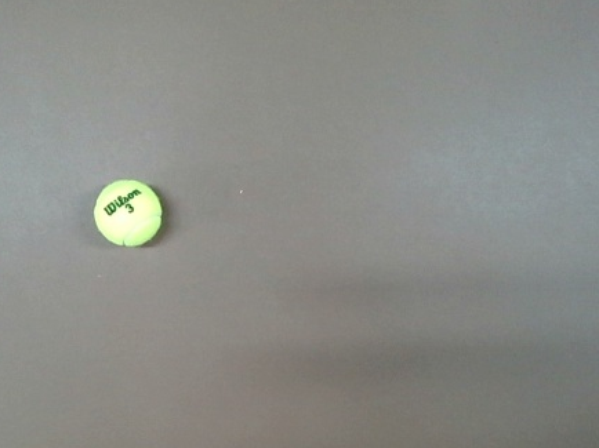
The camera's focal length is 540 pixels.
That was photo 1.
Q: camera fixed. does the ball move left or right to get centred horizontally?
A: Right.
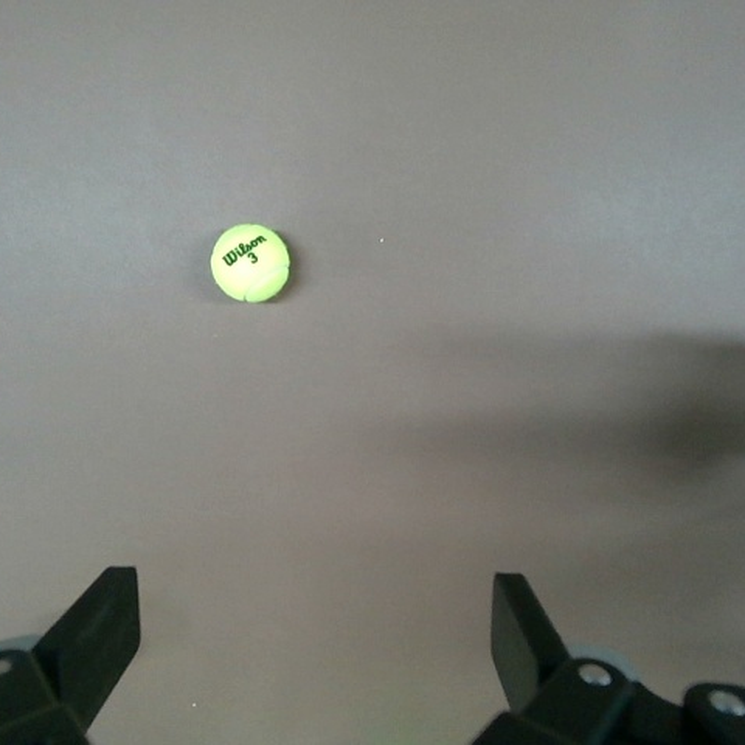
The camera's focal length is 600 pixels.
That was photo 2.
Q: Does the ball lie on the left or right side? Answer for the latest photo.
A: Left.
